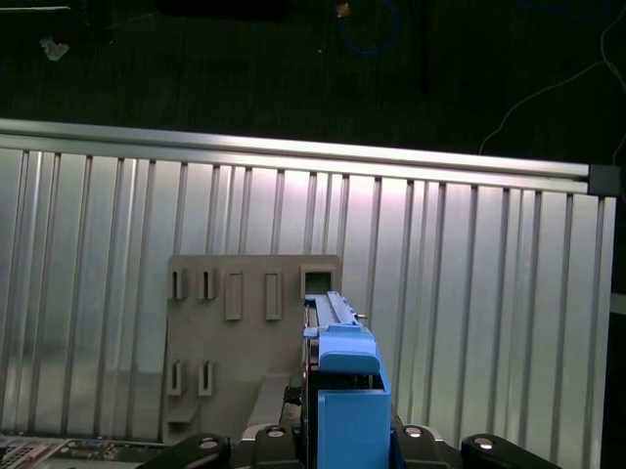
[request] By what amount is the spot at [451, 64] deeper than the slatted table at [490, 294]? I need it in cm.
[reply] 84.4 cm
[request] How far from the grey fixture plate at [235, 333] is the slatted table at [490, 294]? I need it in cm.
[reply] 31.1 cm
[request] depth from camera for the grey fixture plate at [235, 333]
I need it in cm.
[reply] 45.8 cm
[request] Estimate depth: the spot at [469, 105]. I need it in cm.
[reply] 130.5 cm
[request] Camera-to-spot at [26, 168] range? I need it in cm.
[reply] 47.3 cm
